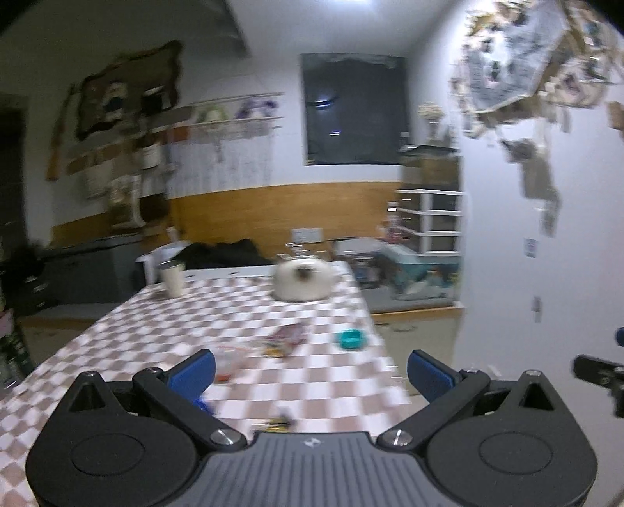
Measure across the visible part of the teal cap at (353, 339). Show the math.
Actual size ~ 5.9 cm
Edges: (335, 339), (367, 339)
Size in the image = 367 - 335 = 32 px
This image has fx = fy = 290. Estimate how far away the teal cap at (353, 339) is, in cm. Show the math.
Depth = focal length * actual size / size in the image = 290 * 5.9 / 32 = 53.5 cm
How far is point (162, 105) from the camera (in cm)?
144.8
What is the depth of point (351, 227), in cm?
174.2
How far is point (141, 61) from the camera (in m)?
1.350
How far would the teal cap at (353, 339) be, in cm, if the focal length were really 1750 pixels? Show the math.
Depth = focal length * actual size / size in the image = 1750 * 5.9 / 32 = 322.7 cm
